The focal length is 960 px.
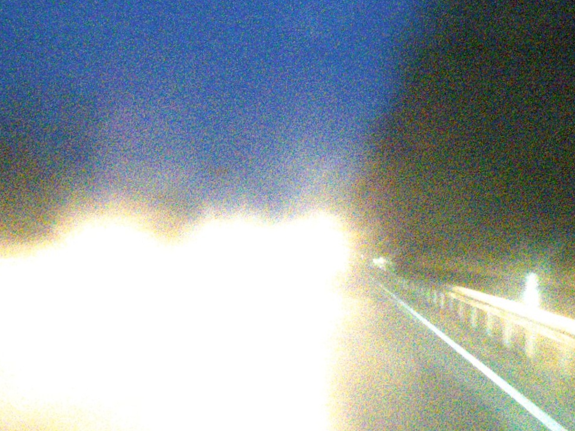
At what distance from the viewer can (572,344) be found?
36.0 ft

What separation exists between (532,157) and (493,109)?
8.15 ft

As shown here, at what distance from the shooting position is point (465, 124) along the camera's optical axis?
3858 centimetres

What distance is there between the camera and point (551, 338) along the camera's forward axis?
13326 millimetres

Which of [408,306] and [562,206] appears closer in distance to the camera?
[408,306]

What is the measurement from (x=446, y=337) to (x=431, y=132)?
30.3 meters

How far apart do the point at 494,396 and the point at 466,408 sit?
3.24 feet

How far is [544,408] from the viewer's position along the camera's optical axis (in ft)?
30.0

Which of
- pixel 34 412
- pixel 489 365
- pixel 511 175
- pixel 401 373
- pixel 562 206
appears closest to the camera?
pixel 34 412

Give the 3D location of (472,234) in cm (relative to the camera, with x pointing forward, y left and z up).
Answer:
(4353, -851, -85)

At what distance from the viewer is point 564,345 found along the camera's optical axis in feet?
43.7

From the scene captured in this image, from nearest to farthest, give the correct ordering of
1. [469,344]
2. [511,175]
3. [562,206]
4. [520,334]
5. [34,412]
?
[34,412], [469,344], [520,334], [562,206], [511,175]

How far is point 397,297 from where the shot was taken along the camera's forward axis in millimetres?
31095

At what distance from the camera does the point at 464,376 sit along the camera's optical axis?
11.5 meters

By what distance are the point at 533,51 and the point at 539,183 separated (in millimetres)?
6855

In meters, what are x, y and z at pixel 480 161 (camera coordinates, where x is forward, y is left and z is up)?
(47.43, -9.69, 2.59)

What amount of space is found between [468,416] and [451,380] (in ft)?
8.31

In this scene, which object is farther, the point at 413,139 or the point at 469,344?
the point at 413,139

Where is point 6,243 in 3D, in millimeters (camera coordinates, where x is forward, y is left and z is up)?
(13987, 3980, -377)

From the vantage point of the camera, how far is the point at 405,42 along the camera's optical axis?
36.0 metres

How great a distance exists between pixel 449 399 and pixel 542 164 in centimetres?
2479

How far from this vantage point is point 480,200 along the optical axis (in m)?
47.8

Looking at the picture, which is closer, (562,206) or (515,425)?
(515,425)
